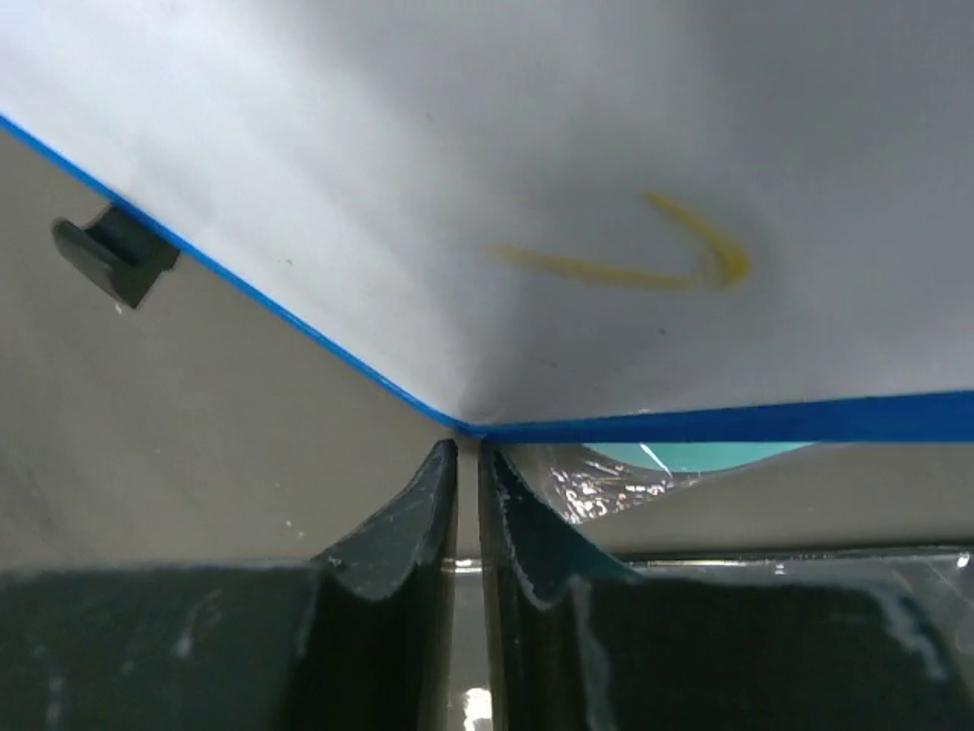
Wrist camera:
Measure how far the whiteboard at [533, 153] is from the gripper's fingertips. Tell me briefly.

Around 2.9 inches to the whiteboard at [533, 153].

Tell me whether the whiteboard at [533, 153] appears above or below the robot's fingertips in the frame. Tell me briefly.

The whiteboard at [533, 153] appears above the robot's fingertips in the frame.

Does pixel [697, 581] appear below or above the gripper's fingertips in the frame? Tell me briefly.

In the frame, pixel [697, 581] is below the gripper's fingertips.

